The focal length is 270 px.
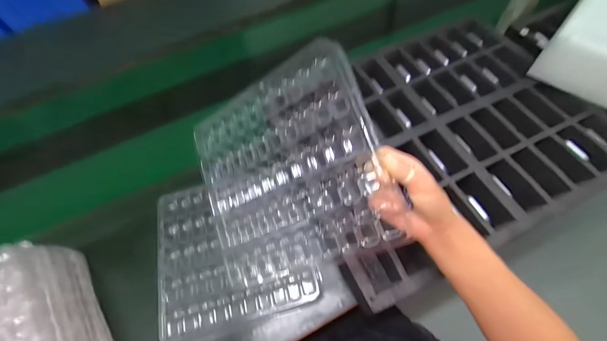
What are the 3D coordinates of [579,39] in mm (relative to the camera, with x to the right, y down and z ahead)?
(950, -452, 943)

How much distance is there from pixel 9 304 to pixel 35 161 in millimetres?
557

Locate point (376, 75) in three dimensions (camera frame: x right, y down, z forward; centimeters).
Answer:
(15.0, -19.7, 56.7)

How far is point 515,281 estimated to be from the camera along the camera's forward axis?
31.3 centimetres

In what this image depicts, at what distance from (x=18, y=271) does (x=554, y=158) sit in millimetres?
851

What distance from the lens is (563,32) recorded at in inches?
40.71

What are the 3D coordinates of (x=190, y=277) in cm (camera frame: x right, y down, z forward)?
(-19.5, 18.4, 47.3)

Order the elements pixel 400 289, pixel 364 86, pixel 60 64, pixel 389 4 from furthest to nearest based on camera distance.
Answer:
pixel 389 4 → pixel 60 64 → pixel 364 86 → pixel 400 289

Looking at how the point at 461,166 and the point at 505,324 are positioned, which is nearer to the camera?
the point at 505,324

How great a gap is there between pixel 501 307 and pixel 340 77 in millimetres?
319

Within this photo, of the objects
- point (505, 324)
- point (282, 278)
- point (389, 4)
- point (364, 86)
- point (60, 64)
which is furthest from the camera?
point (389, 4)

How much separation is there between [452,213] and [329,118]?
0.598 feet

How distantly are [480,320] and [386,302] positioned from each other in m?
0.110

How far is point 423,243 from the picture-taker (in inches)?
13.54

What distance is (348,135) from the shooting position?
1.080 ft

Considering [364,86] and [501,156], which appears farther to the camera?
[364,86]

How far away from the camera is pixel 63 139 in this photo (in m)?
0.771

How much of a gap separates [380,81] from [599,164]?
1.327ft

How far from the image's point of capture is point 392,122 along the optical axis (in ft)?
1.682

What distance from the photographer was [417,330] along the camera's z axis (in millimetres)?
526

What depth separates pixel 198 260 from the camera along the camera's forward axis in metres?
0.478

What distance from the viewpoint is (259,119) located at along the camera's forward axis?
0.376 metres

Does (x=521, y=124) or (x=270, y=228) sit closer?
(x=270, y=228)
